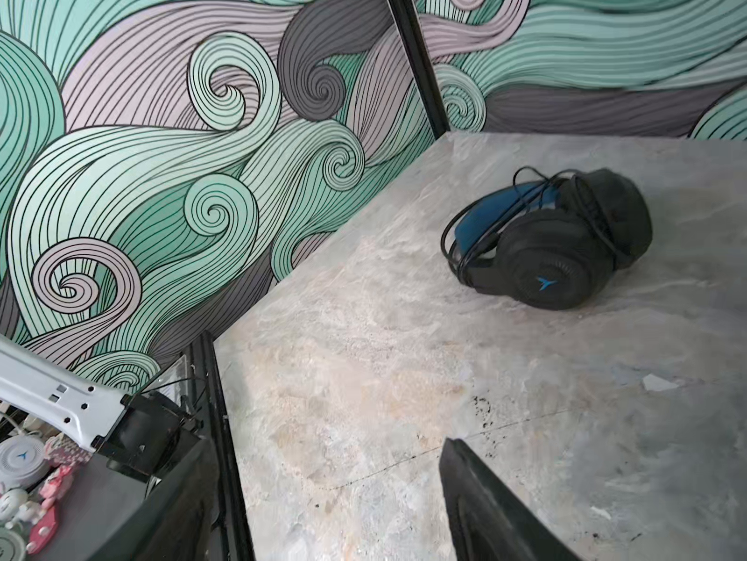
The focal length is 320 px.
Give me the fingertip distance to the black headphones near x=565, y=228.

The black headphones near x=565, y=228 is 32 cm away.

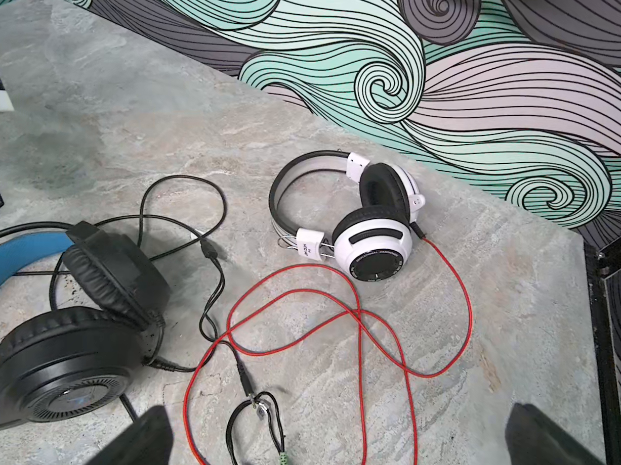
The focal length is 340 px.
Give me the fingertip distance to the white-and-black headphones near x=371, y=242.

The white-and-black headphones near x=371, y=242 is 30 cm away.

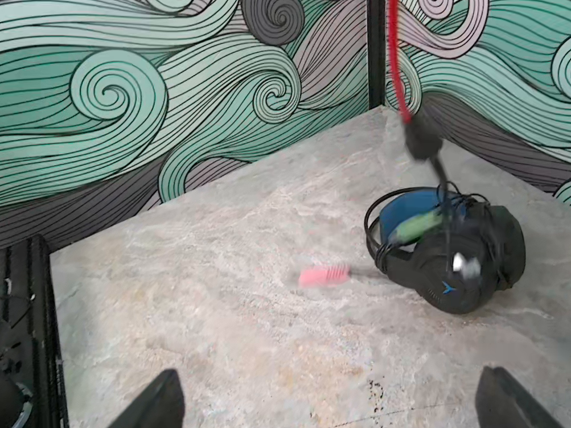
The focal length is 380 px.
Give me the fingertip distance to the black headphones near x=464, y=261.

The black headphones near x=464, y=261 is 38 cm away.

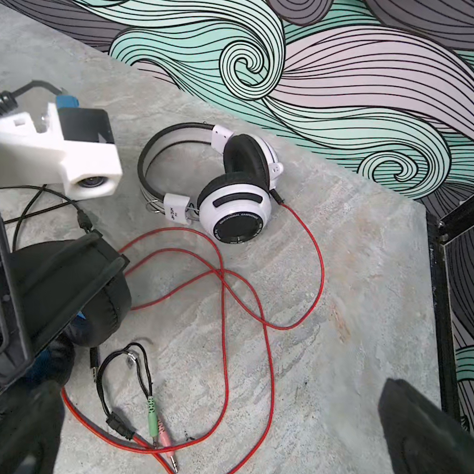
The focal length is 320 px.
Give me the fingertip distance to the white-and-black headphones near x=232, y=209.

The white-and-black headphones near x=232, y=209 is 31 cm away.

